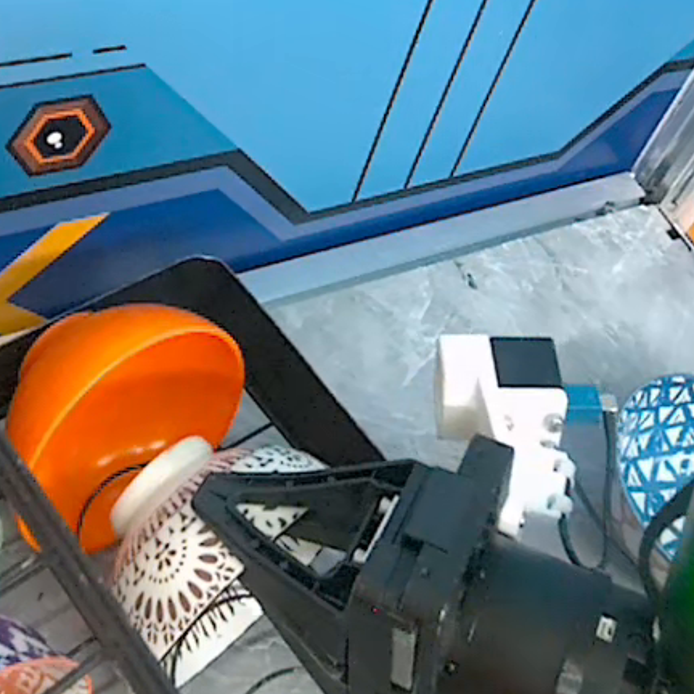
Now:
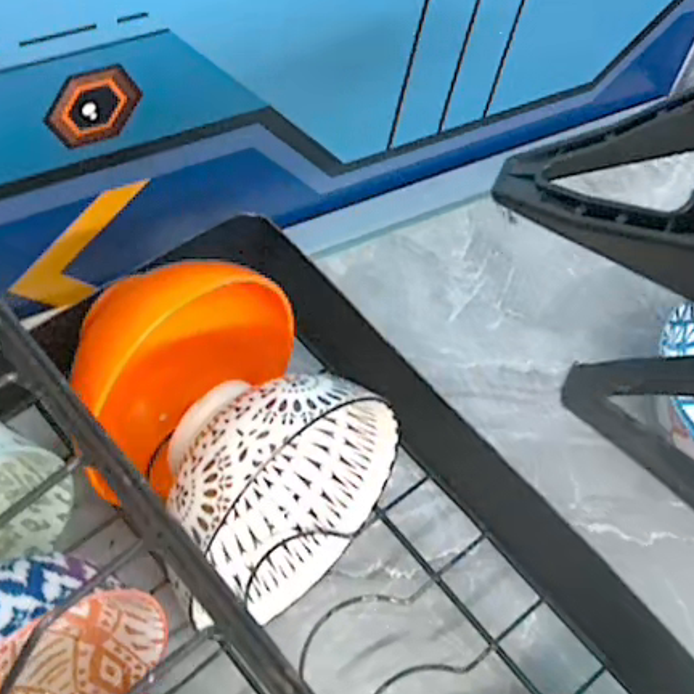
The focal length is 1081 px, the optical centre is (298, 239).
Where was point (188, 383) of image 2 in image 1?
[130, 431]
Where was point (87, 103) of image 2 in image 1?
[53, 132]
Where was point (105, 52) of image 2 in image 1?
[77, 81]
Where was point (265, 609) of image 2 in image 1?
[189, 673]
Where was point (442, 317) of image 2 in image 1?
[396, 379]
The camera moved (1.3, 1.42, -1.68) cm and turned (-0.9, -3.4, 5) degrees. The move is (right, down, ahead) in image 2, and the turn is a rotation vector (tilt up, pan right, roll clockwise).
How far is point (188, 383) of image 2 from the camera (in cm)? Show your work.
Match in image 1: (130, 431)
Lens distortion: small, but non-square pixels can throw off triangulation
Depth by eye ≈ 46.9 cm
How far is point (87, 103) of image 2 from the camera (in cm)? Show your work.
Match in image 1: (53, 132)
Lens distortion: small, but non-square pixels can throw off triangulation
Depth by eye ≈ 50.0 cm
